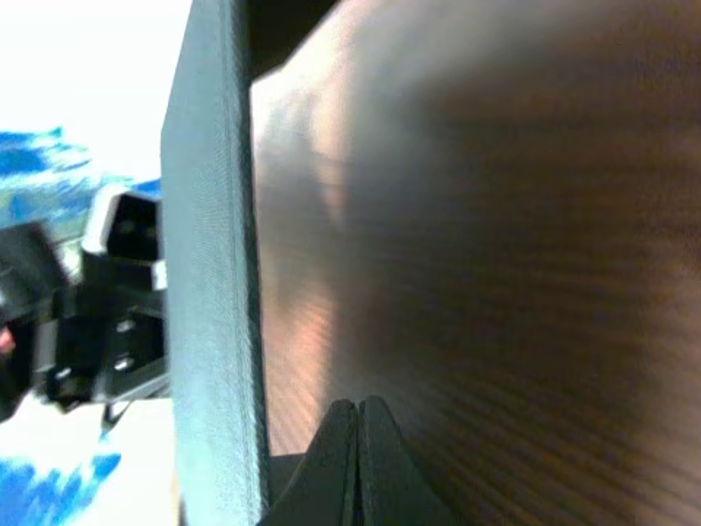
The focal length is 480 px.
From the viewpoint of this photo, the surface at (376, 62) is 256 millimeters away.
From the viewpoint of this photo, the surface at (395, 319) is 224 millimeters away.
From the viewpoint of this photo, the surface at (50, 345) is 259 millimeters away.
